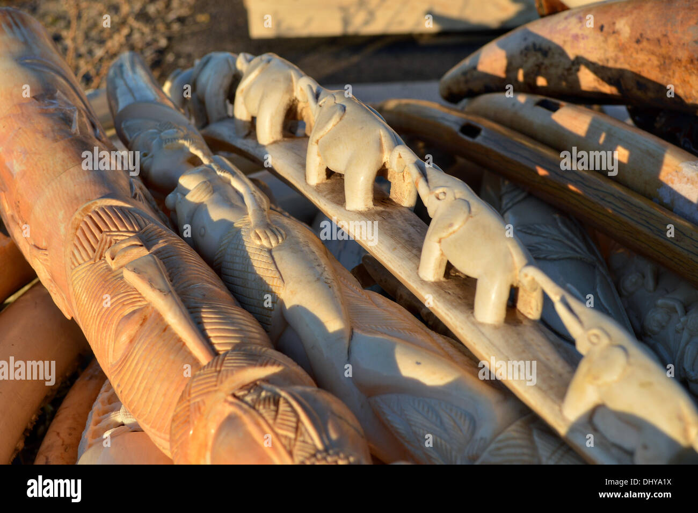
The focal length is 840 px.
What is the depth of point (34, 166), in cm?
66.1
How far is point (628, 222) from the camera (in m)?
0.657
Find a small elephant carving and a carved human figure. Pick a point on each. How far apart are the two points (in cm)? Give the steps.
Small elephant carving: pixel (471, 243), depth ≈ 53.5 cm
Carved human figure: pixel (329, 315), depth ≈ 57.1 cm
Difference across the image ≈ 10.3 cm
Depth difference = 57.1 - 53.5 = 3.6 cm
Straight-line distance = √(difference across the image² + depth difference²) = √(10.3² + 3.6²) = 10.9 cm
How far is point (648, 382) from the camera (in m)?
0.472
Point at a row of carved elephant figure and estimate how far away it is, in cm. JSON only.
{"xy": [360, 166], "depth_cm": 61.2}
